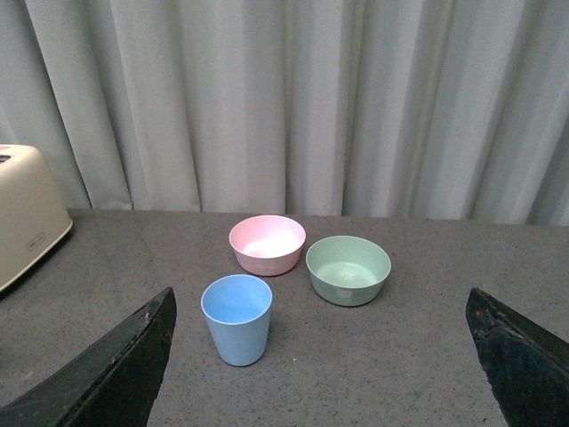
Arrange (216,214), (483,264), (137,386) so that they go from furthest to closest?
(216,214)
(483,264)
(137,386)

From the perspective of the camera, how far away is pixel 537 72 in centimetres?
58.0

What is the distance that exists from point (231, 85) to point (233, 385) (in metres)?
0.449

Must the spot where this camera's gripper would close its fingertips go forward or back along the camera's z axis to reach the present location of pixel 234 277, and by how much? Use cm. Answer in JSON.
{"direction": "forward", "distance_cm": 32.2}

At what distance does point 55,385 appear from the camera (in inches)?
2.52

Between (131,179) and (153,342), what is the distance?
2.265 ft

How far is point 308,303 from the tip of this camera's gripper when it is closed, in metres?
0.409

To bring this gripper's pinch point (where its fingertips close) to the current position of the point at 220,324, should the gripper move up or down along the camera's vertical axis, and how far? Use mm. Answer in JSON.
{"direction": "down", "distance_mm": 86}

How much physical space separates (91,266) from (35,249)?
0.090 meters

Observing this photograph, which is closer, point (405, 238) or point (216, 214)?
point (405, 238)

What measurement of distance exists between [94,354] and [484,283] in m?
0.578

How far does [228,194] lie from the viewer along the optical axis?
705mm

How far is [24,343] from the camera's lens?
44.0 centimetres

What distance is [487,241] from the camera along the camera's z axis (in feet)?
2.069

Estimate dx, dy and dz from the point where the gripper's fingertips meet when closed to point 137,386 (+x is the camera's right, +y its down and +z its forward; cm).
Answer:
(-4.1, 1.5, -2.1)

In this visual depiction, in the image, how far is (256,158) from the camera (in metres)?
0.647

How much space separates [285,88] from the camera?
0.611m

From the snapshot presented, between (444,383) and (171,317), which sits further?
(444,383)

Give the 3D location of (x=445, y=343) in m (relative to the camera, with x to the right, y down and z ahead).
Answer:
(0.199, 0.156, 0.435)

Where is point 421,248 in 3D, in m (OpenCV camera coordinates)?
(0.237, 0.053, 0.612)

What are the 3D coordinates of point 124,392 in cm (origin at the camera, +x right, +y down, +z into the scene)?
(-3.4, 3.7, 7.4)

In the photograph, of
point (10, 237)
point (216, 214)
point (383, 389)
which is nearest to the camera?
point (383, 389)

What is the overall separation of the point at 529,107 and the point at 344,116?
0.322 metres

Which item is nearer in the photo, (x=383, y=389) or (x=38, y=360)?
(x=383, y=389)

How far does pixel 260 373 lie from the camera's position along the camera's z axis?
40.0 centimetres

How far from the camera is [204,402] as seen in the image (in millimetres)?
371

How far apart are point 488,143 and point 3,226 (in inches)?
31.32
